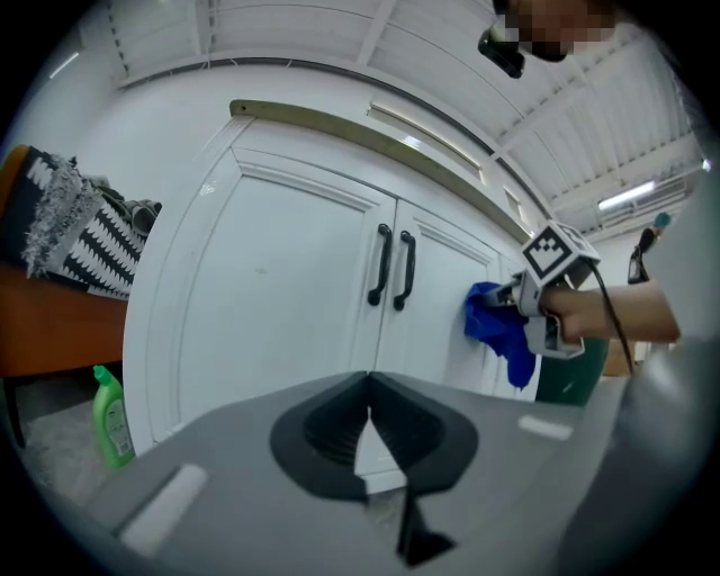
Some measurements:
Prompt: For this image, determine the depth of the surface at column 306, row 311. Roughly is fine. Write numbers in words.
Response: one hundred ninety-four millimetres

Prompt: Let me know the depth of the surface at column 275, row 381. Roughly is fine. Write numbers in words.
Response: one hundred sixty-eight millimetres

Prompt: Tell me how far into the scene the surface at column 520, row 263 sits, measured from the camera. Roughly is fine. Write numbers in words.
Response: three hundred eighty-eight millimetres

Prompt: Is the surface at column 261, row 235 in front of the surface at column 443, row 156, as seen from the camera? Return a boolean.
Response: true

Prompt: Report the point-to-point distance between the surface at column 395, row 339 and the surface at column 520, row 263. Roughly is fine. Write numbers in words.
Response: four hundred sixty-seven millimetres

Prompt: From this vantage point, how far off is the surface at column 395, row 339? Roughly is fine. Write numbers in words.
Response: two hundred twenty-three millimetres

